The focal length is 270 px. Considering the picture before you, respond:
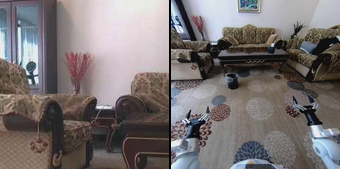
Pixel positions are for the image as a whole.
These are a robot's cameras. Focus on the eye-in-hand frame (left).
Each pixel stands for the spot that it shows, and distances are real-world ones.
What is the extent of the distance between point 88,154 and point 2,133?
0.947m

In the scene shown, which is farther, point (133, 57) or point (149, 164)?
point (133, 57)

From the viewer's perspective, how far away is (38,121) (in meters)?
1.475

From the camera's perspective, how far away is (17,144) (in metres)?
1.667

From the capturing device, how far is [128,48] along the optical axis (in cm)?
375.1

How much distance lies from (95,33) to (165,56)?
1.029 metres

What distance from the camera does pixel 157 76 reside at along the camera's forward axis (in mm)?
3364

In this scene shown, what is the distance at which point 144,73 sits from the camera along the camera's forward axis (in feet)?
11.245

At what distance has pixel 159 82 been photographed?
3.330m

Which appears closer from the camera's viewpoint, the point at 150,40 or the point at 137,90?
the point at 137,90

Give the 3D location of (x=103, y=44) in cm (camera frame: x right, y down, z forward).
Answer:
(27.1, -54.7, 384.9)

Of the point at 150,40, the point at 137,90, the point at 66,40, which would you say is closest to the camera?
the point at 137,90

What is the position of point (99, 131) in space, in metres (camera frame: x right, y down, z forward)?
(0.210, 0.636, 3.614)

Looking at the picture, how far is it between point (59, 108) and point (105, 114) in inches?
53.43

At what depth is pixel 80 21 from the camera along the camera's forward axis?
3.955 metres

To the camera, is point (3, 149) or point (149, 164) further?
point (149, 164)

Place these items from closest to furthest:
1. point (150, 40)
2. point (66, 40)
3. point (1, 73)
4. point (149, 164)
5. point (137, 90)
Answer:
point (1, 73)
point (149, 164)
point (137, 90)
point (150, 40)
point (66, 40)

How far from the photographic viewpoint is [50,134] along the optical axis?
5.416 feet

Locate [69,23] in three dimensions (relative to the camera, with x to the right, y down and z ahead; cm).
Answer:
(-20.9, -86.8, 399.9)

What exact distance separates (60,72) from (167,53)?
1.538 meters

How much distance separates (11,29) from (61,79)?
934 mm

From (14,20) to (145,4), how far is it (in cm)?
177.2

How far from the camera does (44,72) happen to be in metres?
3.640
